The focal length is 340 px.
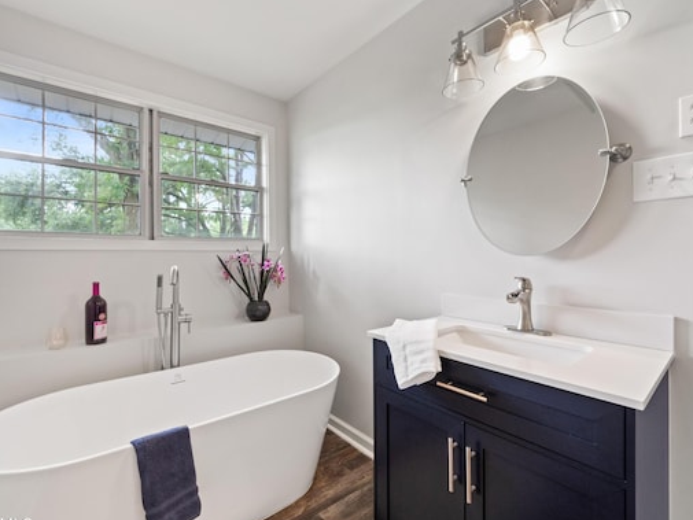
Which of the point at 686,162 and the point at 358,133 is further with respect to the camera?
the point at 358,133

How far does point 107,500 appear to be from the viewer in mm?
1203

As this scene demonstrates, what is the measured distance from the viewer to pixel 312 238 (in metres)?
2.67

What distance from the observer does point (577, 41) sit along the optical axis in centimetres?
121

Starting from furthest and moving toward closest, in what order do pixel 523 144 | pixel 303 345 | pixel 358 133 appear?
pixel 303 345 → pixel 358 133 → pixel 523 144

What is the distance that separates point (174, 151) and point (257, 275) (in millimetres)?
1095

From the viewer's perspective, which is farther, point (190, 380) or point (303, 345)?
point (303, 345)

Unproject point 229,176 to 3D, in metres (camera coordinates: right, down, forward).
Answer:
(-0.95, -0.68, 2.77)

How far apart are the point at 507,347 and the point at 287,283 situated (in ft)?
6.45

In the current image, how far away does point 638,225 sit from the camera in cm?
113

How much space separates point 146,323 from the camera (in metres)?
2.29

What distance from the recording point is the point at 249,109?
2.76 metres

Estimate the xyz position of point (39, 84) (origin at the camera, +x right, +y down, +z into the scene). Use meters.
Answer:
(-1.82, -1.04, 2.02)

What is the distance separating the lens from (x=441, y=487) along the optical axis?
1181 mm

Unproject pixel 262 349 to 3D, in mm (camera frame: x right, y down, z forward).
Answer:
(-632, 675, 2576)

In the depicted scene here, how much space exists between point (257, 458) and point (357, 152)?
1803mm

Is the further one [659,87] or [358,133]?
[358,133]

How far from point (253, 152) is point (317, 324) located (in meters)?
1.55

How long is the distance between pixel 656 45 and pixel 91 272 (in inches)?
113

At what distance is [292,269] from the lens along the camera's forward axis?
291 cm

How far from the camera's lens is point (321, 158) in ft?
8.37

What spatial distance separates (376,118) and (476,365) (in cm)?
158

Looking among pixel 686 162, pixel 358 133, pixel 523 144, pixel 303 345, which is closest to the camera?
pixel 686 162
